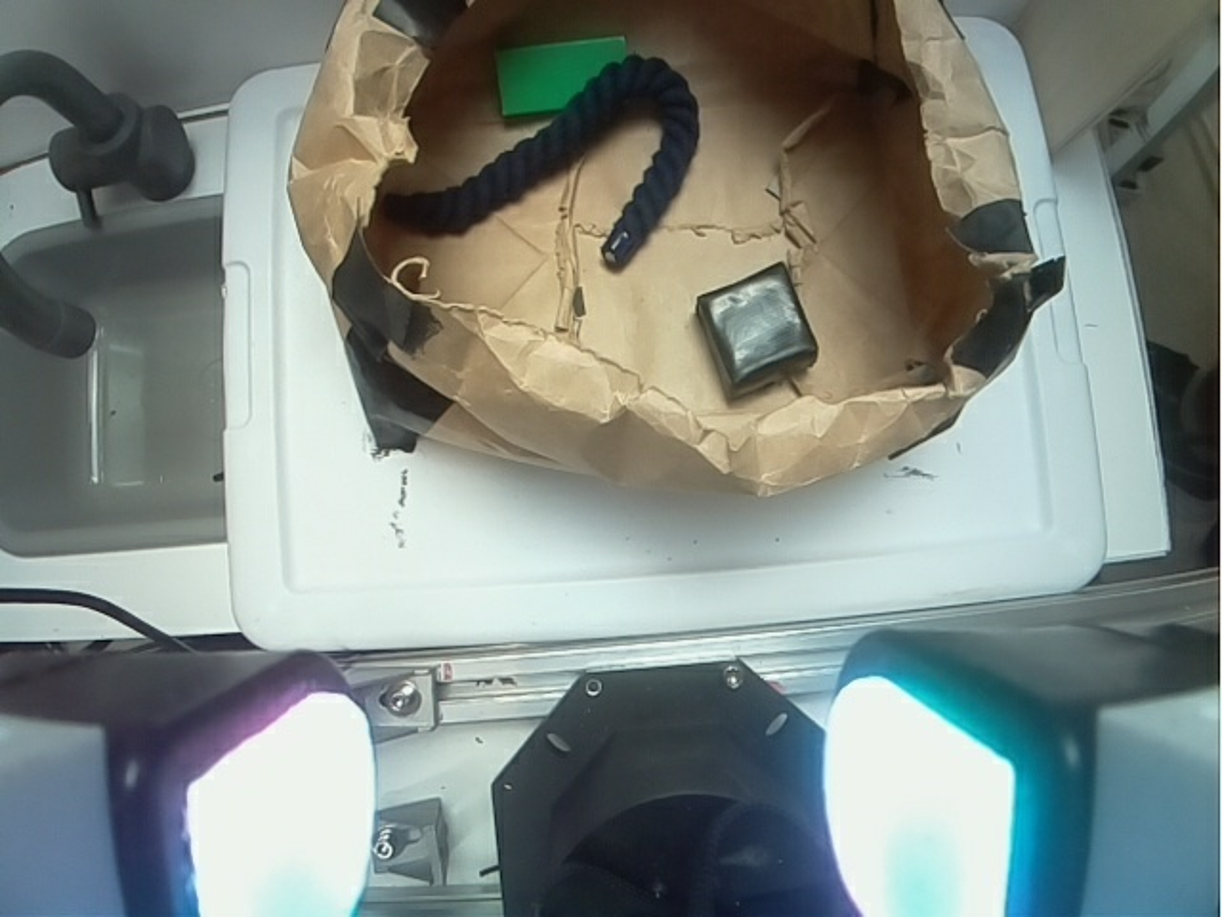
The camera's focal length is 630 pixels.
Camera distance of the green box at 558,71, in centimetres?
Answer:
about 29.2 cm
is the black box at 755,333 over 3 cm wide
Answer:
yes
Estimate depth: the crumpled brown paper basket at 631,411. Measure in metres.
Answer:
about 0.175 m
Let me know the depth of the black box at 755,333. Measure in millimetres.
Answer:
about 274 mm
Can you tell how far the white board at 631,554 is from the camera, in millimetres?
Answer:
about 291 mm
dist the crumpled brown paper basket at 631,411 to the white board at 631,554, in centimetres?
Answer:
about 12.9 cm
